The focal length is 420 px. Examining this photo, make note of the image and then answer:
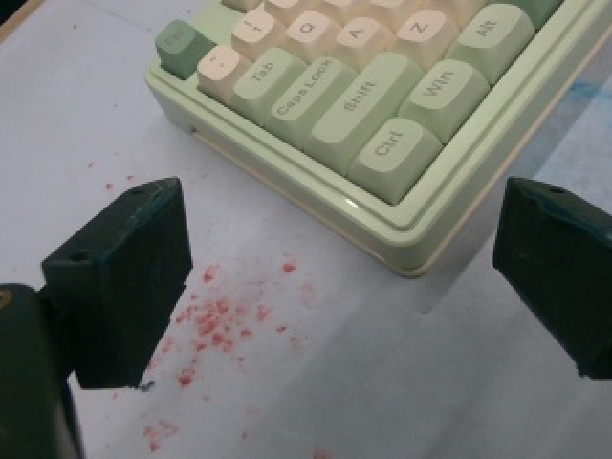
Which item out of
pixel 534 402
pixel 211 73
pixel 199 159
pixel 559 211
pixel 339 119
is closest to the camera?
pixel 559 211

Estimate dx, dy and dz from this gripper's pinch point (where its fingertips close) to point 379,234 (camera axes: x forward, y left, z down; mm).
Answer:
(5, -11, 6)

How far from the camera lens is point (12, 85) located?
290mm

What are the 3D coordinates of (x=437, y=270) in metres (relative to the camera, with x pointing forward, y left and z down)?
(0.123, -0.039, 0.012)

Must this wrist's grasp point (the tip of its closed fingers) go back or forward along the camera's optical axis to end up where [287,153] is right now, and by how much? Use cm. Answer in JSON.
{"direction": "forward", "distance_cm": 2.5}

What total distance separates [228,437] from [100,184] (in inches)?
5.42

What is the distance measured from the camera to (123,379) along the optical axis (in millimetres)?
75

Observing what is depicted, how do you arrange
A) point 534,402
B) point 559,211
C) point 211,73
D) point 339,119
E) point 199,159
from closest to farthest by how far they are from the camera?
point 559,211
point 534,402
point 339,119
point 211,73
point 199,159

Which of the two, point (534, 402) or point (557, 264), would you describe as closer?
point (557, 264)

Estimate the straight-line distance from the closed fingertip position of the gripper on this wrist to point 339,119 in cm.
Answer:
3.2

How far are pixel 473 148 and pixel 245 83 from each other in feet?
0.257

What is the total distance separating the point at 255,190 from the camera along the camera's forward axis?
16.4 cm

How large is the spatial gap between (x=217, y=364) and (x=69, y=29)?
0.917ft

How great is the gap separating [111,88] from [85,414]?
0.174 meters

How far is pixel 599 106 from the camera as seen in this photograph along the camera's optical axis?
125 mm

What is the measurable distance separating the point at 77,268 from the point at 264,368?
76 mm

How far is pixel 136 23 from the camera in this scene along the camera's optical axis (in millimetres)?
263

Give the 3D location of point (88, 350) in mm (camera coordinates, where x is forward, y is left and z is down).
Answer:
(73, 38, 21)

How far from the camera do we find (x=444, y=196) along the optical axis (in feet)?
0.365

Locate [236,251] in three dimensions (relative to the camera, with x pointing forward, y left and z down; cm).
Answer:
(15.4, 2.6, 0.8)

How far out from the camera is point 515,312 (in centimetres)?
11.0

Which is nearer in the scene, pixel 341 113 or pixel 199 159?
pixel 341 113

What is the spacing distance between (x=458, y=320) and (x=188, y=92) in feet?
0.413

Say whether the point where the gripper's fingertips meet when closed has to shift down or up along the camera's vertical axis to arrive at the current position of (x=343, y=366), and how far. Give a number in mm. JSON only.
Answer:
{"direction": "down", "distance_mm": 45}

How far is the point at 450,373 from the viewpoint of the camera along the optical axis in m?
0.109

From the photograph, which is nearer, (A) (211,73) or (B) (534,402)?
(B) (534,402)

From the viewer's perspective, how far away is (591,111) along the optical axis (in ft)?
0.411
